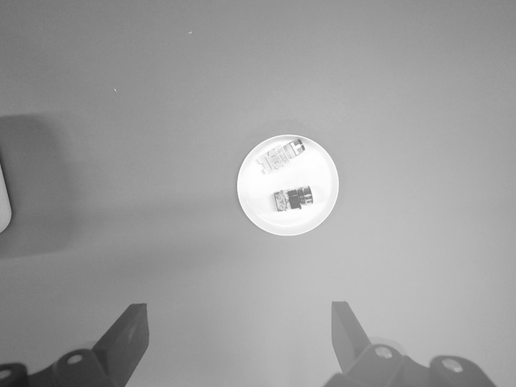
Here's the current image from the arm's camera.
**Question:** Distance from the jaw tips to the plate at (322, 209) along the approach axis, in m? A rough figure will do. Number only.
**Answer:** 0.42

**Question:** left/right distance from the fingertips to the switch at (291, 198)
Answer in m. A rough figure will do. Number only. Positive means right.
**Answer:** 0.07

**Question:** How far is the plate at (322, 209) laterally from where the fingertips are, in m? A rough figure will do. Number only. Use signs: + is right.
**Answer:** 0.13

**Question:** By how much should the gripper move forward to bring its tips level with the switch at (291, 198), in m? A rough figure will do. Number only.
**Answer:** 0.40

